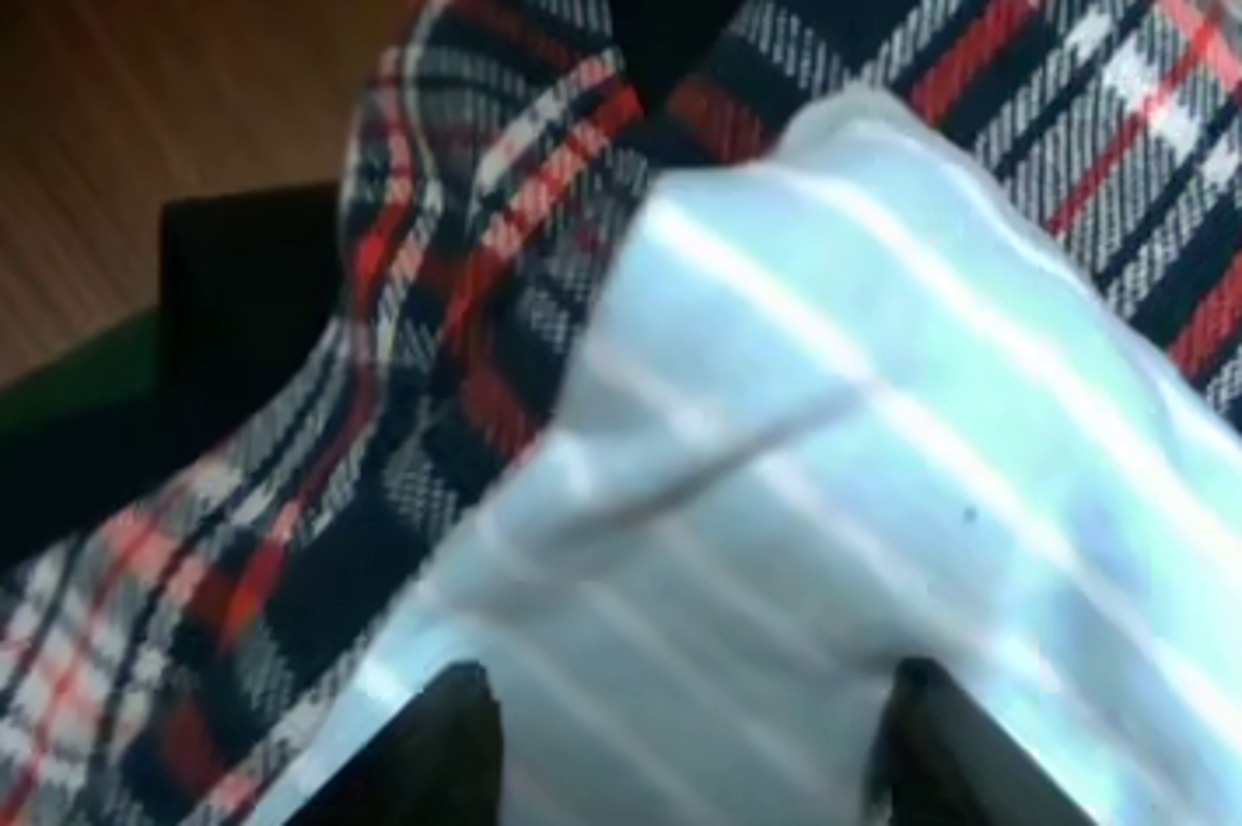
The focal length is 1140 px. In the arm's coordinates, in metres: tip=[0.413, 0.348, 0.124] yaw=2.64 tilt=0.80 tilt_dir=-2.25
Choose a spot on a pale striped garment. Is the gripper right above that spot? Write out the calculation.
Pale striped garment: at (914, 456)
Where the gripper would land: (694, 720)
Error right in the picture ≈ 0.015 m
Error up in the picture ≈ 0.020 m
Picture right, in the arm's axes = (cos(yaw), sin(yaw)) = (cos(2.64), sin(2.64)) = (-0.877, 0.481)
Picture up, in the arm's axes = (-sin(yaw), cos(yaw)) = (-0.481, -0.877)
Move = error right · picture right + error up · picture up = 0.015 · (-0.877, 0.481) + 0.020 · (-0.481, -0.877) = (-0.023, -0.010) m
Target = tip + move = (0.413, 0.348) + (-0.023, -0.010) = (0.390, 0.338) m
Distance to move = √((-0.023)² + (-0.010)²) = 0.025 m
Lined up (within 0.02 m)? 0.025 ≥ 0.02, so no
